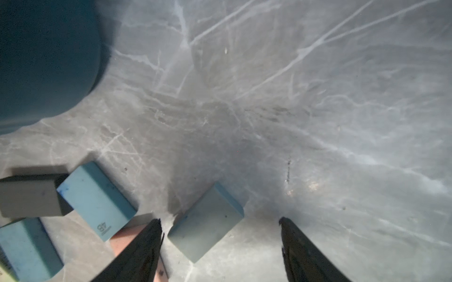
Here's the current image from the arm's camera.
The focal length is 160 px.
Measured end to end, the grey-blue eraser at [215, 213] is approximately 4.6 centimeters.
A gripper closing on the grey-blue eraser at [215, 213] needs an opening of about 2.6 centimeters.
The grey-blue eraser at [215, 213] has a depth from the camera of 9.5 centimeters.
